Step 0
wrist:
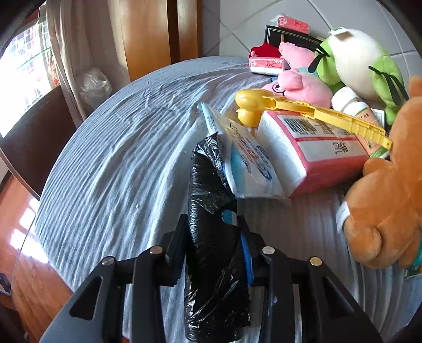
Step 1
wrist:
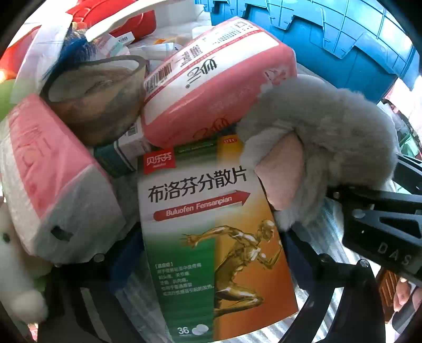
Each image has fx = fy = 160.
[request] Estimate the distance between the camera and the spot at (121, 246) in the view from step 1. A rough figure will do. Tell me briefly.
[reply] Somewhere near 78 millimeters.
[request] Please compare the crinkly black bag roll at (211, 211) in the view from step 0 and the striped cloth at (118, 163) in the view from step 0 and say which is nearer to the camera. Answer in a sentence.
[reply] The crinkly black bag roll is closer.
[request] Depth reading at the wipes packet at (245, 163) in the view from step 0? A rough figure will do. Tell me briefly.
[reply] About 121 millimeters.
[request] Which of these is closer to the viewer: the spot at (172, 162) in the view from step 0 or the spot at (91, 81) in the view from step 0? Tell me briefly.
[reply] the spot at (172, 162) in the view from step 0
